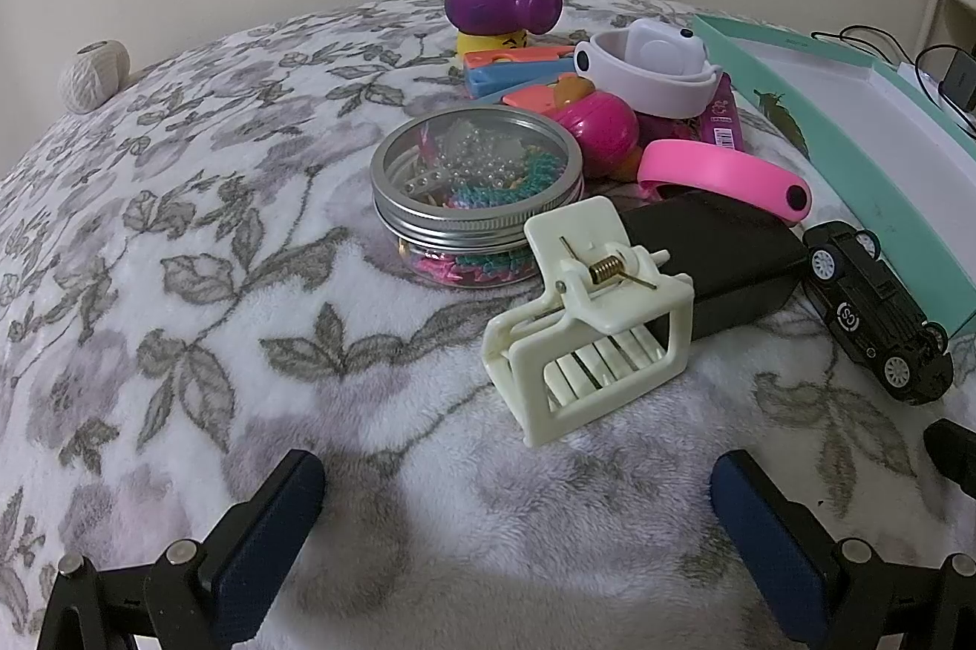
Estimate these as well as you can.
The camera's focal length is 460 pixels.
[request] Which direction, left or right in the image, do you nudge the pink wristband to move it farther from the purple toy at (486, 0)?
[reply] right
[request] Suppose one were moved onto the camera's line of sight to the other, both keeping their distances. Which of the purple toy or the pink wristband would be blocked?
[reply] the purple toy
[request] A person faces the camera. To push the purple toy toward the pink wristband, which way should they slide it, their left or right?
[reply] left
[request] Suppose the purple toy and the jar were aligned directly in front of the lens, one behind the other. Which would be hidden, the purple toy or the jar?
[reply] the purple toy
